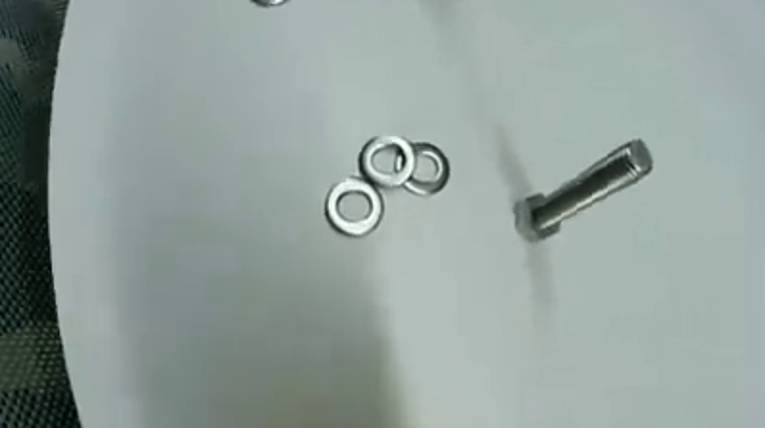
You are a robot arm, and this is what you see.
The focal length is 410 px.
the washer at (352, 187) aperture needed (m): 0.02
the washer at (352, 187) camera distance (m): 0.14
